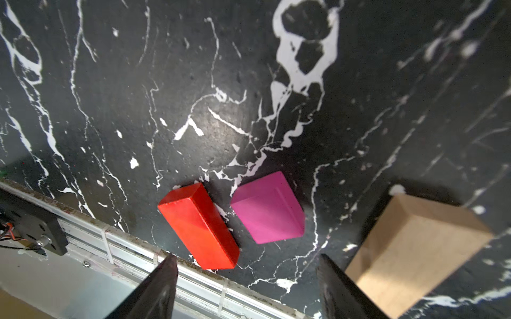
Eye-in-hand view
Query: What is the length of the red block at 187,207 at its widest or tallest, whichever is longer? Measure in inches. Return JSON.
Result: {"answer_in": 2.4}
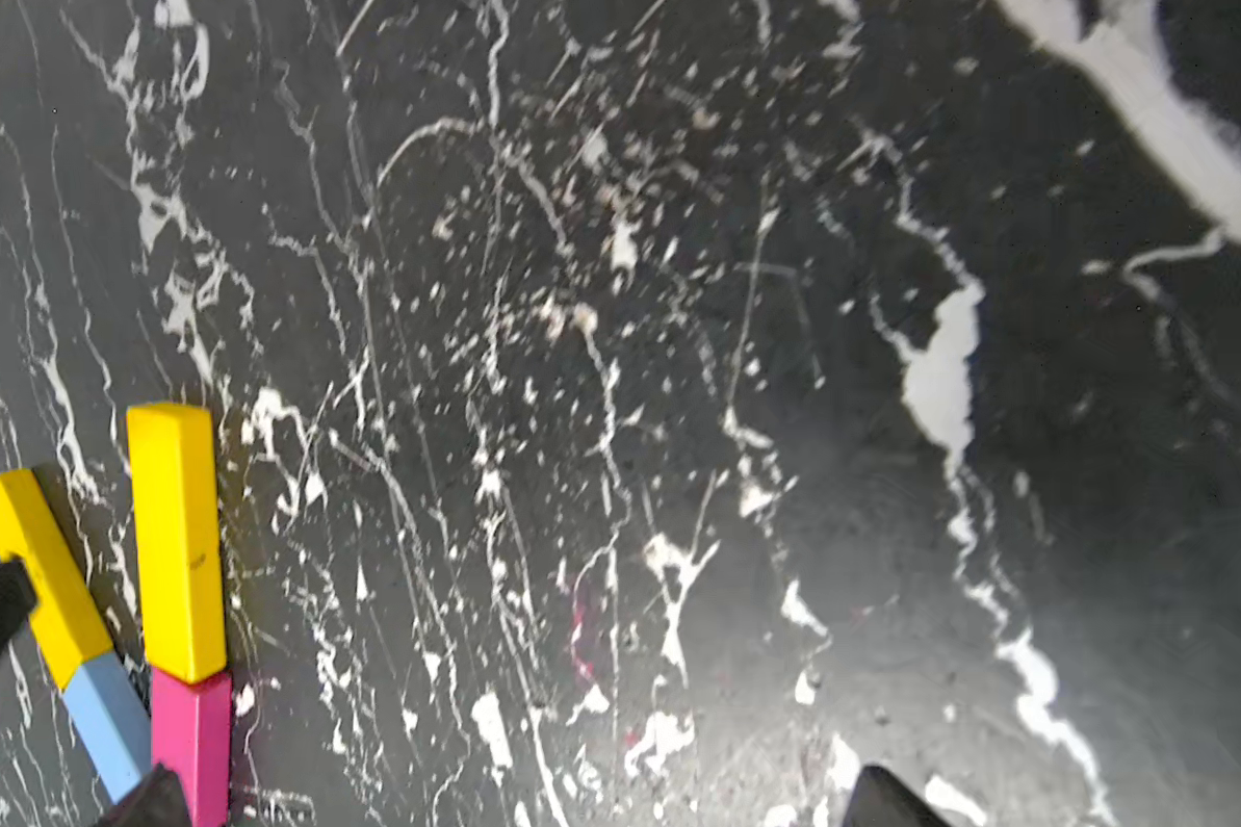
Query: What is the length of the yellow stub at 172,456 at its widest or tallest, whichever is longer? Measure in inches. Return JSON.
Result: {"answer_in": 3.7}
